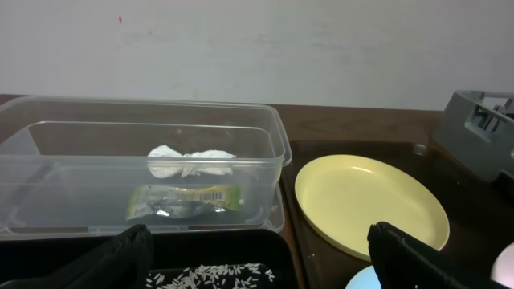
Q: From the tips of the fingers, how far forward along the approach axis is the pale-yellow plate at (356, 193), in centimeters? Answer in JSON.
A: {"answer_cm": 22.4}
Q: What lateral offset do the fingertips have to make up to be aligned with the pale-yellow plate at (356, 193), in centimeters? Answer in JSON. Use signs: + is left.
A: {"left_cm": -13.4}
